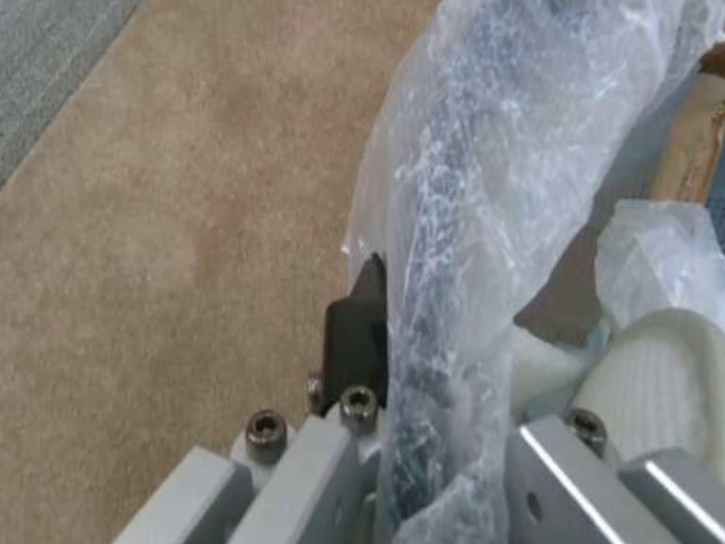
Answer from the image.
What depth would a depth sensor at the camera report for point (232, 323)?
=> Around 0.457 metres
What's the length of the vector from point (130, 285) to point (232, 323)?
=> Around 0.113 metres
Determine whether point (281, 143) is positioned at a distance of less than 1 metre from the camera. Return a boolean.
=> True
